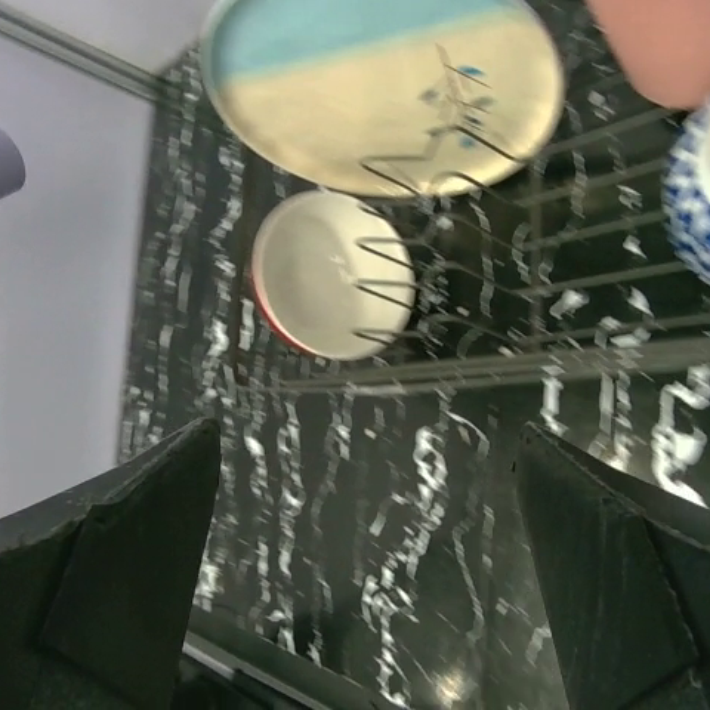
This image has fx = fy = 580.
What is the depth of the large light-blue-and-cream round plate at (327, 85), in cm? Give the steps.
Actual span ≈ 21.0 cm
Edge pixels: (210, 98), (562, 98)
Span in the image = 562 - 210 = 352 px
Depth = focal length · actual span / span in the image = 580 · 21.0 / 352 = 34.6 cm
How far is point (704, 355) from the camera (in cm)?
30.9
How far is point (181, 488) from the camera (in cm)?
12.0
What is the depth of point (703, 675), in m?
0.07
